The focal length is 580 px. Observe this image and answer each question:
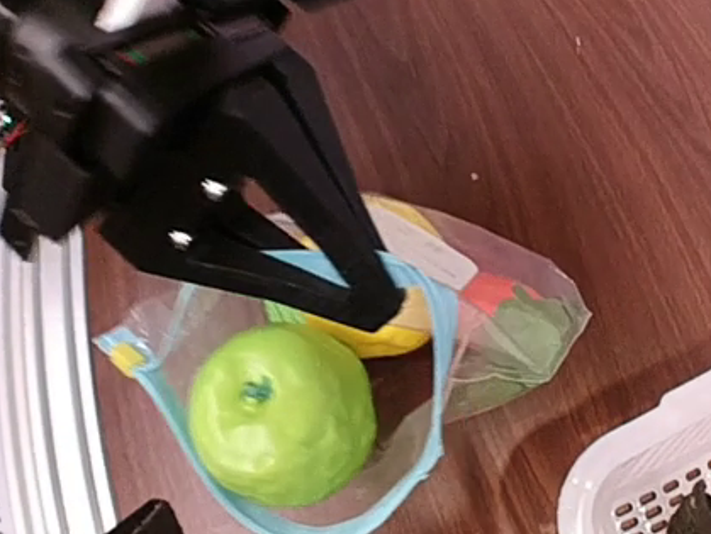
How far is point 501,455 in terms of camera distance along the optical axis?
1.020 feet

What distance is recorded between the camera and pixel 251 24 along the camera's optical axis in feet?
0.515

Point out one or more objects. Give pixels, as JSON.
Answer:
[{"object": "teal zipper", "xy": [436, 389]}, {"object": "green apple", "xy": [280, 416]}]

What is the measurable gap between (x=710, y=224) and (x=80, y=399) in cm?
44.6

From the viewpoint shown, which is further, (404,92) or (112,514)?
(404,92)

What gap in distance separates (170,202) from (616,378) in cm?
27.8

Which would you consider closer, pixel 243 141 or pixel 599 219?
pixel 243 141

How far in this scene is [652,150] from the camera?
36.3 cm

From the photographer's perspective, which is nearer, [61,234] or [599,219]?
[61,234]

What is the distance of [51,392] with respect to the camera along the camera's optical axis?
1.198 ft

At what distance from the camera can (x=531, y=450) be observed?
309 millimetres

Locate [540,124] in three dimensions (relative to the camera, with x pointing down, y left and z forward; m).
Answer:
(-0.100, -0.130, 0.383)

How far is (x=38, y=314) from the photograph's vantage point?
38.9 centimetres

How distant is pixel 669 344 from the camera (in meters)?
0.316

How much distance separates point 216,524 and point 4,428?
181 mm

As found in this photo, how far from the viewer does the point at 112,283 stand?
0.388m

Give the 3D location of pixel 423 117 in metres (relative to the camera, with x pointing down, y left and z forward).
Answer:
(-0.106, -0.048, 0.398)

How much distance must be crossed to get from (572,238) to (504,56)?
156mm
